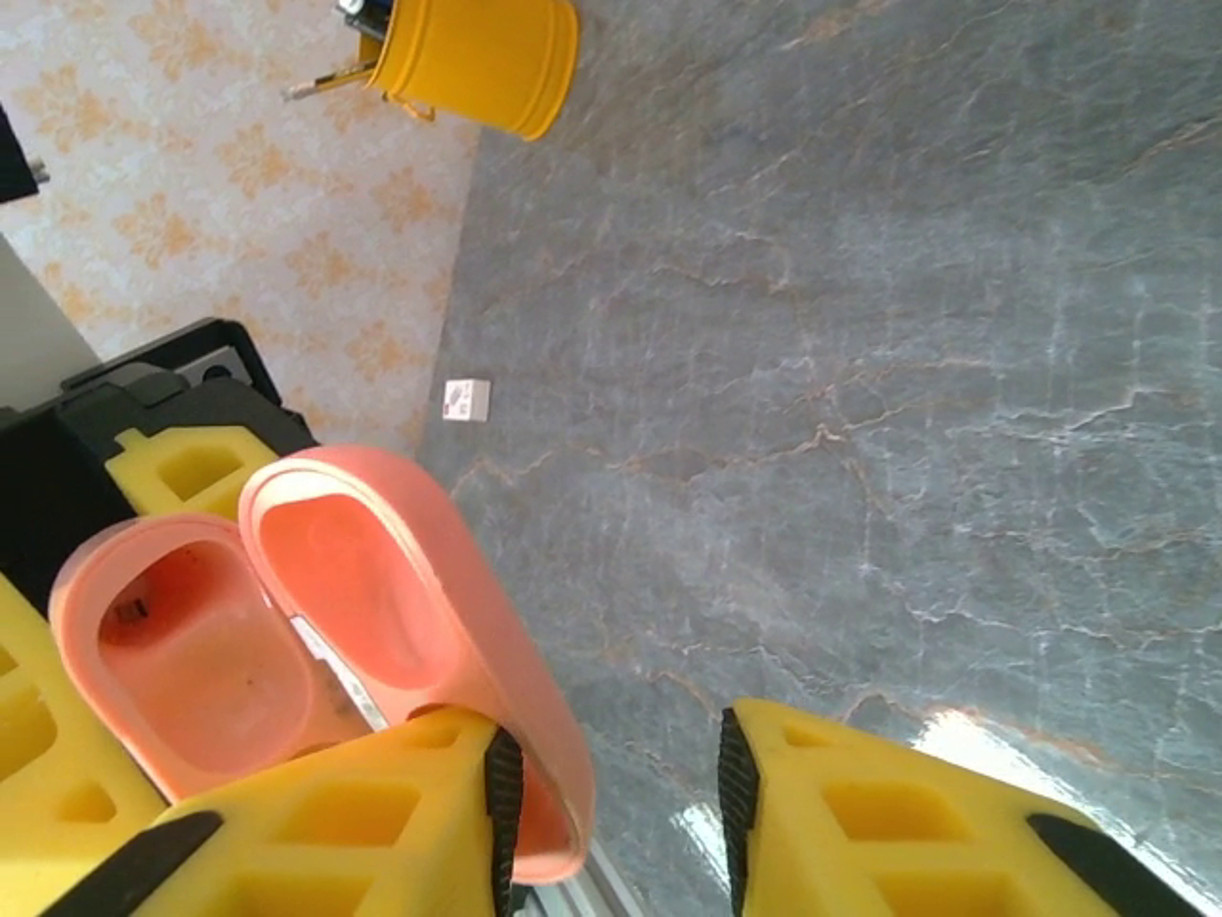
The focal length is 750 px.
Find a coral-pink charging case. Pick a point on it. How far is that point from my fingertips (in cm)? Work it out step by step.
Where the fingertips would meet: at (621, 733), depth ≈ 9.3 cm
Coral-pink charging case: at (172, 610), depth ≈ 8.5 cm
Forward = object depth - fingertip depth = 8.5 - 9.3 = -0.8 cm
Right of the fingertips ≈ -5.1 cm
Down from the fingertips ≈ -1.7 cm
Total distance = sqrt(forward^2 + right^2 + down^2) = sqrt((-0.8)^2 + (-5.1)^2 + (-1.7)^2) = 5.4 cm
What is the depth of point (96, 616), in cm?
7.2
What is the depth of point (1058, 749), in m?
0.202
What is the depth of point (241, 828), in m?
0.062
